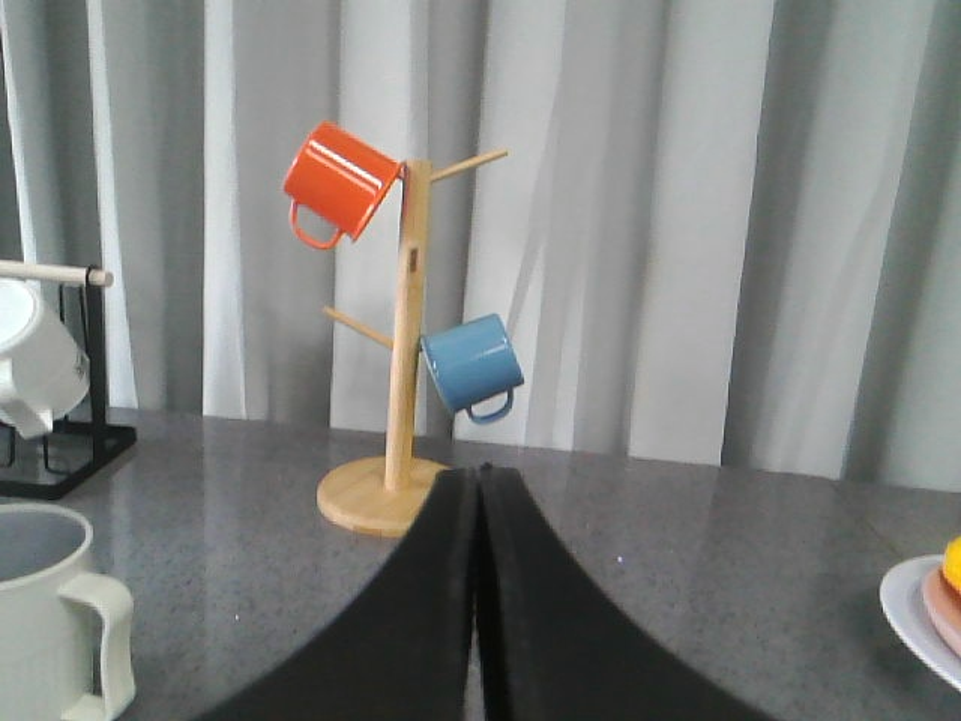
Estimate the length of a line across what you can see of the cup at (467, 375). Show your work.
Physical size: about 6.7 cm
Edge pixels: (437, 387), (514, 357)
Apparent size = sqrt((514 - 437)^2 + (387 - 357)^2) = 83 px
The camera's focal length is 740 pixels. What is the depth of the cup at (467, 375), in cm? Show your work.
Depth = focal length * physical size / apparent size = 740 * 6.7 / 83 = 59.7 cm
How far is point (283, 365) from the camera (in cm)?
79.5
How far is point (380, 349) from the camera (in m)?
0.754
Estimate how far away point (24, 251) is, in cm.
75.7
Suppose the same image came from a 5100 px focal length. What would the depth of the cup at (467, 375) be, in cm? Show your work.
Depth = focal length * physical size / apparent size = 5100 * 6.7 / 83 = 411.7 cm
